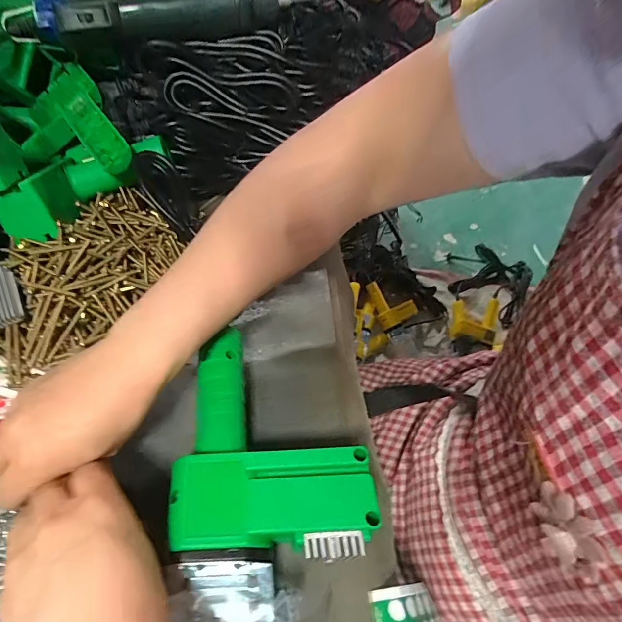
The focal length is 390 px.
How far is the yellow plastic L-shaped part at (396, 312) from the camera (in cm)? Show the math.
Opposite edges: (373, 281), (397, 327)
Real size ≈ 16.0 cm
Size in pixels = √((397 - 373)² + (327 - 281)²) = 52 px
Depth = focal length · real size / size in pixels = 390 · 16.0 / 52 = 120.0 cm
